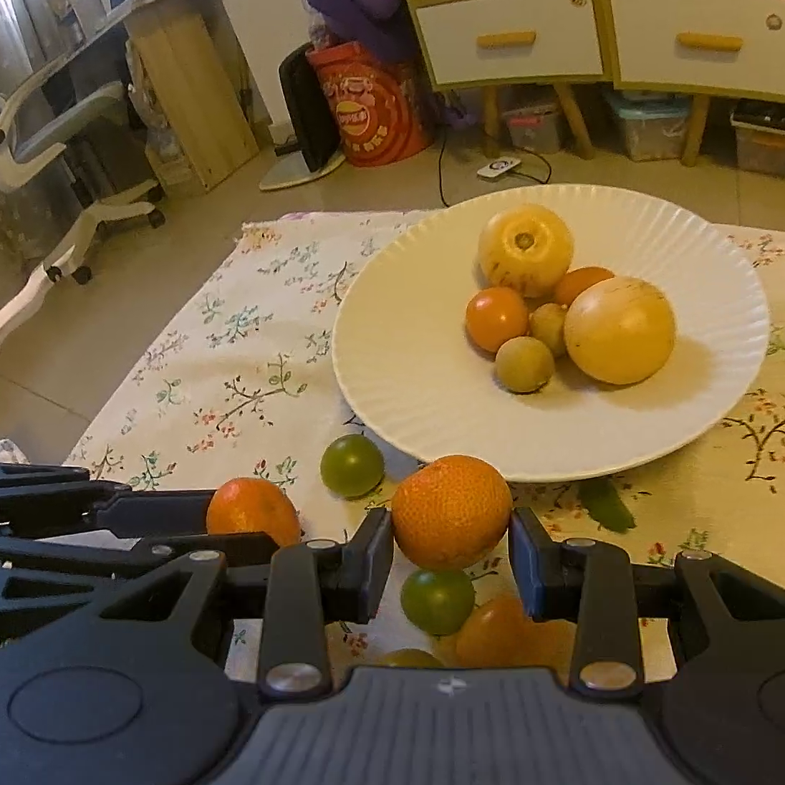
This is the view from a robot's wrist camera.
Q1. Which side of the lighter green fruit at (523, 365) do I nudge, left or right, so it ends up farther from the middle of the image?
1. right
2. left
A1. 2

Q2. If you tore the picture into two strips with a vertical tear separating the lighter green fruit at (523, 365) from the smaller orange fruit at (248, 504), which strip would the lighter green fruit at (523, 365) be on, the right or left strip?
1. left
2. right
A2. 2

